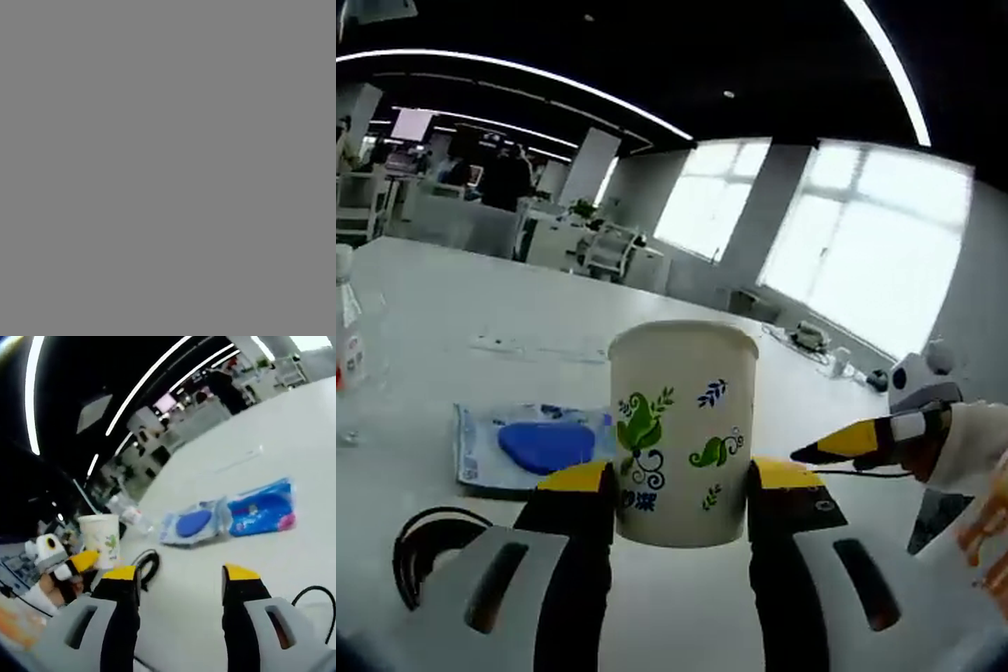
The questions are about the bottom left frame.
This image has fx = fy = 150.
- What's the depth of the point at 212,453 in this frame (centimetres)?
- 59.0 centimetres
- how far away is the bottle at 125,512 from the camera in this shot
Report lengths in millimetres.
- 484 millimetres
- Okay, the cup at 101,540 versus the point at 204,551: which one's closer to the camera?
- the cup at 101,540
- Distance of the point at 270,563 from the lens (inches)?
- 6.4 inches
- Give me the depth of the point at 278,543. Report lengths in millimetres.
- 172 millimetres
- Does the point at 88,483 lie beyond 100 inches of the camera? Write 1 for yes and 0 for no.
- 1
